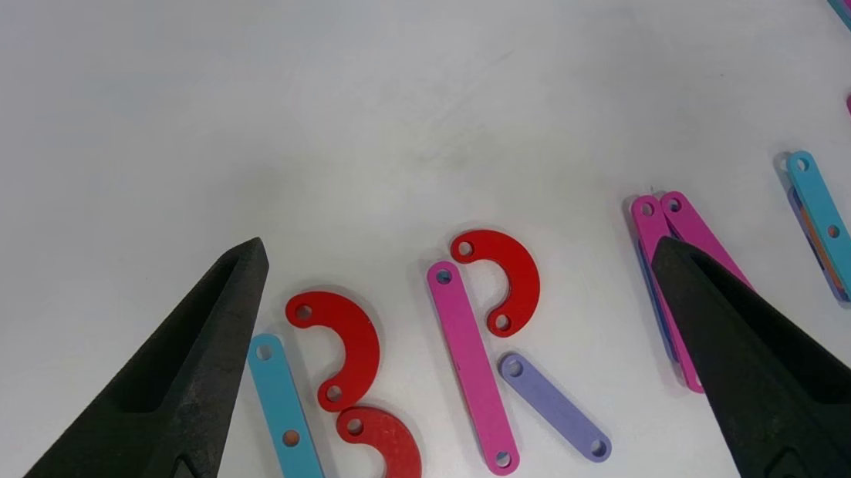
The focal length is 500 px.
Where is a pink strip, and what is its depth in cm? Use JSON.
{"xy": [469, 357], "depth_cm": 29.6}
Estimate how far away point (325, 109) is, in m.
0.315
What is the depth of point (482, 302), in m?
0.311
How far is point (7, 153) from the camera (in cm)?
29.0
